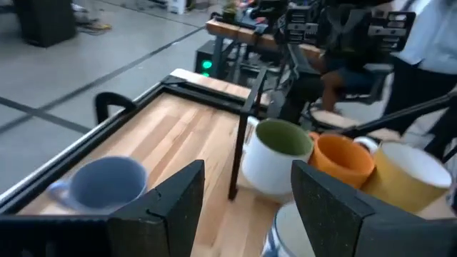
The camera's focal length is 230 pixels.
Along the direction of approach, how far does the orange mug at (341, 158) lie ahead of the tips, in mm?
245 mm
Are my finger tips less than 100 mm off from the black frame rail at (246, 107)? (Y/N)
N
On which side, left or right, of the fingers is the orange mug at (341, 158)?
right
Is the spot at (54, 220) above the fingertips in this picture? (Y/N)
N
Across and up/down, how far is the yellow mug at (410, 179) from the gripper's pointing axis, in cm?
right 22.5 cm, then down 10.7 cm
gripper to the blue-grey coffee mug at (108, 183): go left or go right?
left
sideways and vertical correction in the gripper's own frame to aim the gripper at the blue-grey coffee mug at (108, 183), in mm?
left 175 mm, then down 118 mm
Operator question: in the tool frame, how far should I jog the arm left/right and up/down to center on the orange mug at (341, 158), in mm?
right 173 mm, then down 117 mm
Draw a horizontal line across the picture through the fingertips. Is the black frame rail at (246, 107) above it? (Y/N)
Y
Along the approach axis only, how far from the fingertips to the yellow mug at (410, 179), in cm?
16.3 cm
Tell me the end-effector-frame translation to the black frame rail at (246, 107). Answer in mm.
right 13 mm, then down 26 mm, then forward 225 mm
